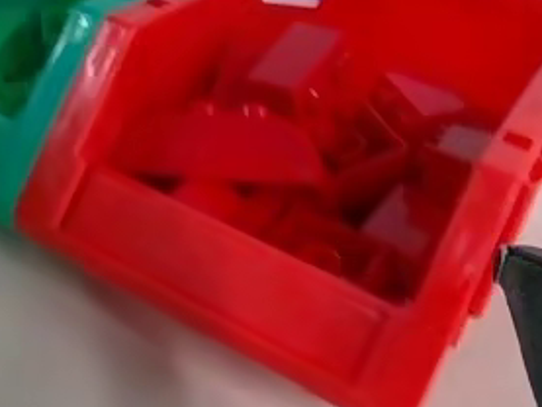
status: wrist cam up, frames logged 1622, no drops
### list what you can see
A red bin with red plastic pieces in it, part of a green container, a pale surface and a dark object at the right edge.

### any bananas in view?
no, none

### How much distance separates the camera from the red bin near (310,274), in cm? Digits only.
19.4

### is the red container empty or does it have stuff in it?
It has a bunch of red pieces in it.

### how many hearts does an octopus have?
three

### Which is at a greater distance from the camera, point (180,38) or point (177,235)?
point (180,38)

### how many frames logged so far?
1622 frames

